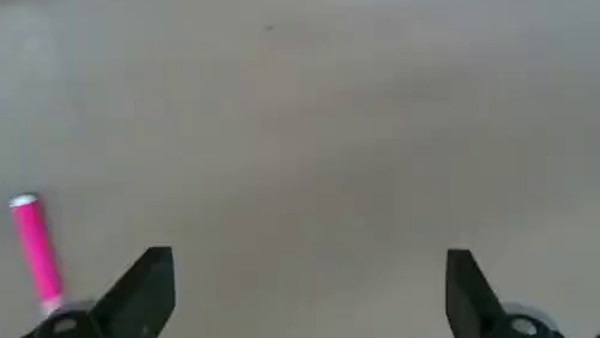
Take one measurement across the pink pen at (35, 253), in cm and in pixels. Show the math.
True size ≈ 2.7 cm
Opposite edges: (24, 257), (54, 248)
Size in pixels = sqrt((54 - 24)^2 + (257 - 248)^2) = 31 px
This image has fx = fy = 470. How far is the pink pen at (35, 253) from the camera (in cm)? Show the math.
Depth = focal length * true size / size in pixels = 470 * 2.7 / 31 = 40.9 cm
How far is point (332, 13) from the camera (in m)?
0.459
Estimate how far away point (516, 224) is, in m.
0.560
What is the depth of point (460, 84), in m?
0.510
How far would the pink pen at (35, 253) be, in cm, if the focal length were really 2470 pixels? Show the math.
Depth = focal length * true size / size in pixels = 2470 * 2.7 / 31 = 215.1 cm
